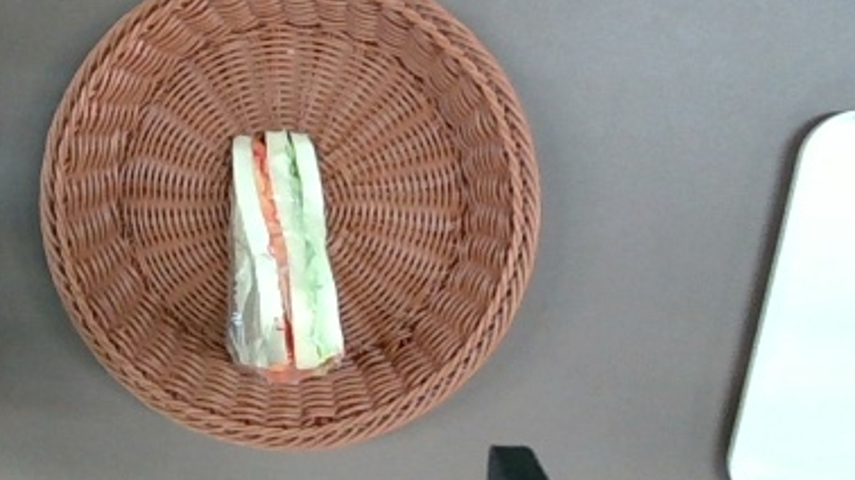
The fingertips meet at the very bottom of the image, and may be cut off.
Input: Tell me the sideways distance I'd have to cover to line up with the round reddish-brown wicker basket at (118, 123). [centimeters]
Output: 10.0 centimeters left
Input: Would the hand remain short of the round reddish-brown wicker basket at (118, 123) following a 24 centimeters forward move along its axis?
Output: yes
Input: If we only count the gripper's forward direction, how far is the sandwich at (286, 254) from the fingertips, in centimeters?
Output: roughly 31.5 centimeters
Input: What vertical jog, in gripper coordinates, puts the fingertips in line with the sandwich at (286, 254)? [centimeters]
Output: 4.3 centimeters down
